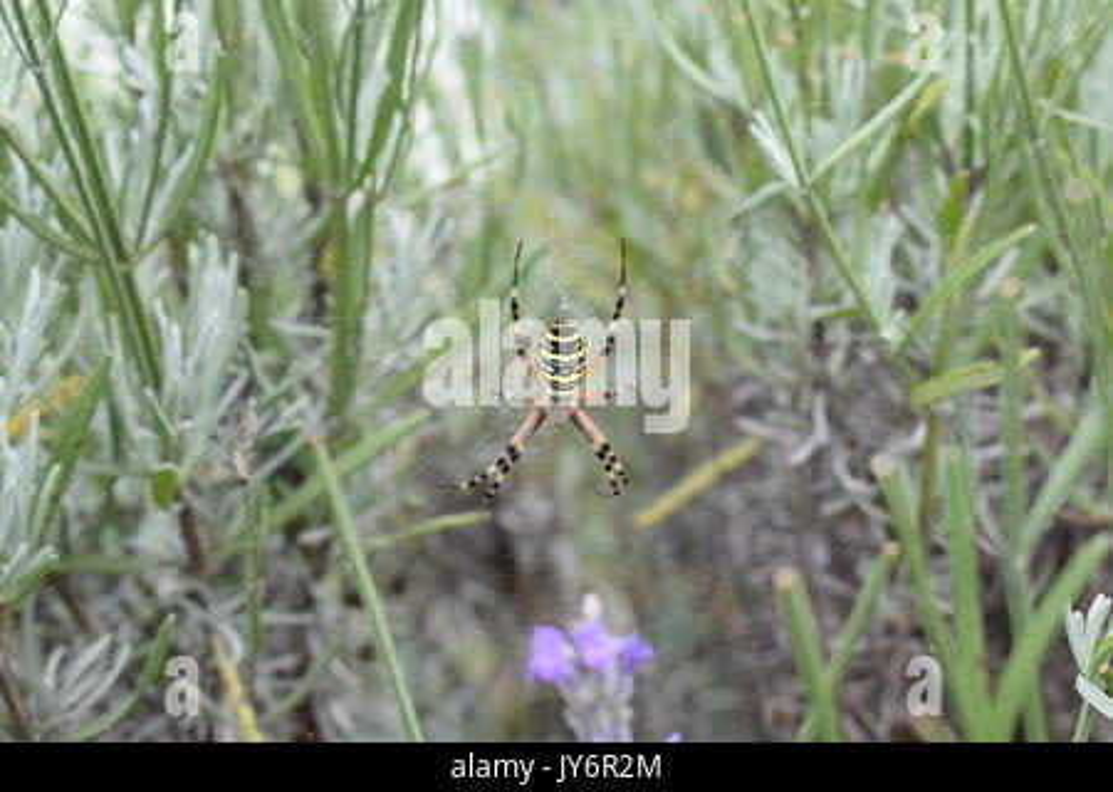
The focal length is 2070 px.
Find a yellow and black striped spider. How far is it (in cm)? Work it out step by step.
Location: (560, 387)
Endpoints: (488, 501), (624, 241)
Span in pixels = √((624 - 488)² + (501 - 241)²) = 293 px
Actual span ≈ 4.4 cm
Distance from the camera = focal length · actual span / span in pixels = 2070 · 4.4 / 293 = 31.1 cm
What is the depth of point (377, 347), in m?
0.319
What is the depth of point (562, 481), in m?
0.380
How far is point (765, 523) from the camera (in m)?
0.357
